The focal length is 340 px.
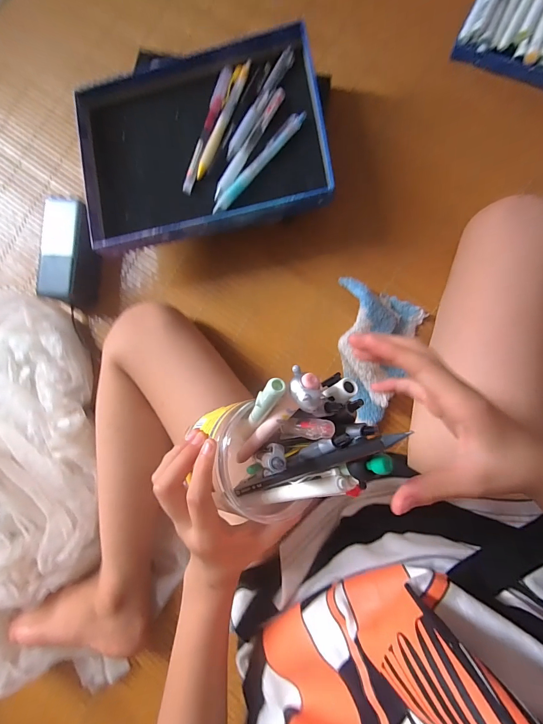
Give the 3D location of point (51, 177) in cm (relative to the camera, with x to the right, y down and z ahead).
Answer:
(-31.7, -26.6, 48.5)

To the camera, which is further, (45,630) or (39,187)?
(39,187)

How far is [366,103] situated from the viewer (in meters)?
0.428

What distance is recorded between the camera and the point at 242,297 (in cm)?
42.8

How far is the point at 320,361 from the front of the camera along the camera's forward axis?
1.355 feet

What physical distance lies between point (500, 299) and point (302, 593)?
311 millimetres

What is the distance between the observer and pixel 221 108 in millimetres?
374

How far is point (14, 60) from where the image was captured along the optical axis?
499mm

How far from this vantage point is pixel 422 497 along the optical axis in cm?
18.3

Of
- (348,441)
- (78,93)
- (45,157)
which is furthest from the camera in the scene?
(45,157)

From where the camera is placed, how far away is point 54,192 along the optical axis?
19.17 inches

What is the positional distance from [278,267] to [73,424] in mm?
318

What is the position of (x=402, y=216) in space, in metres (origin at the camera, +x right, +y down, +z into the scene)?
(0.166, -0.184, 0.426)

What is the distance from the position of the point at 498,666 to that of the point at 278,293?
1.206ft

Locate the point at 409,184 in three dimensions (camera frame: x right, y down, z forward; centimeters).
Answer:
(17.5, -22.5, 42.6)

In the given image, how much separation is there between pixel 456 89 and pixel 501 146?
3.51 inches

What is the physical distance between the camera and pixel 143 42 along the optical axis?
18.35 inches

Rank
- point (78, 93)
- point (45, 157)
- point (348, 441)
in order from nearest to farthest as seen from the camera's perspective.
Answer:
point (348, 441)
point (78, 93)
point (45, 157)

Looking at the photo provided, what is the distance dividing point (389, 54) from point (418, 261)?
263 mm

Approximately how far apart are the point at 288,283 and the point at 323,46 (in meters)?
0.311

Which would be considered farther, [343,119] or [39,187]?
[39,187]

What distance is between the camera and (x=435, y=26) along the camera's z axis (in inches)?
15.79

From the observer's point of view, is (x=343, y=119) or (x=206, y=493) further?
(x=343, y=119)
